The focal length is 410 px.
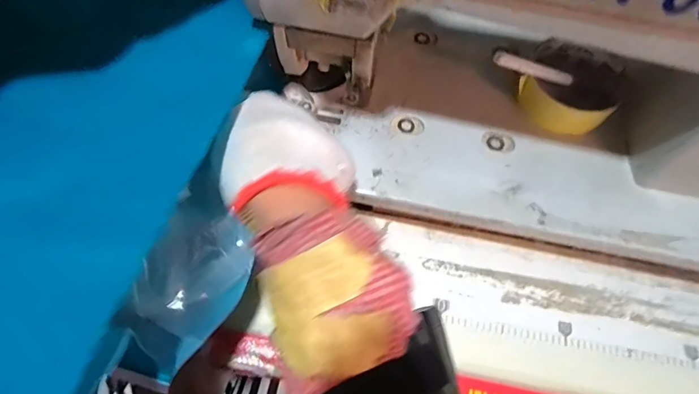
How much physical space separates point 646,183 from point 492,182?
0.12m

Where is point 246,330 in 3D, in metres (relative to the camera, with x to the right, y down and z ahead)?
(-0.079, 0.103, 0.316)

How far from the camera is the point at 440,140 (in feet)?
1.11

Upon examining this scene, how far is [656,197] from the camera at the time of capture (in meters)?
0.32

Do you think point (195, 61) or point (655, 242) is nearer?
point (195, 61)

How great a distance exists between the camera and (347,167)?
0.28 metres

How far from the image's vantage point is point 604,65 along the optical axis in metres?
0.35

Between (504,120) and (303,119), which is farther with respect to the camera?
(504,120)

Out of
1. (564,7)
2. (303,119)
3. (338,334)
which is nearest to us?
(338,334)

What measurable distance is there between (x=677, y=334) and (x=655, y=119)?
176mm

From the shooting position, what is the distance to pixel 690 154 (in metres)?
0.29

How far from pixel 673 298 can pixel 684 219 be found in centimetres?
7.6

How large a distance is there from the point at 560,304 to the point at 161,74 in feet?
1.13

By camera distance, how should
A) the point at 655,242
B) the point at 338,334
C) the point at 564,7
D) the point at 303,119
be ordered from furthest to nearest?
the point at 655,242, the point at 303,119, the point at 564,7, the point at 338,334

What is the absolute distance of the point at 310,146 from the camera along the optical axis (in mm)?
254

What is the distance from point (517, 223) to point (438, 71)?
15.3 cm

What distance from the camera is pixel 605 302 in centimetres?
34.2

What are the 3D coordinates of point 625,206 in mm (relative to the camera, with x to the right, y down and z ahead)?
(214, 7, 318)

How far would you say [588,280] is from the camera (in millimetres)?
350

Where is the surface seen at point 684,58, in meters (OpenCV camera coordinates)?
(0.184, -0.076, 0.226)

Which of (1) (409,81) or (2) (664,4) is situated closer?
(2) (664,4)

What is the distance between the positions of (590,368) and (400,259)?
168mm

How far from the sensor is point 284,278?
19.6 centimetres
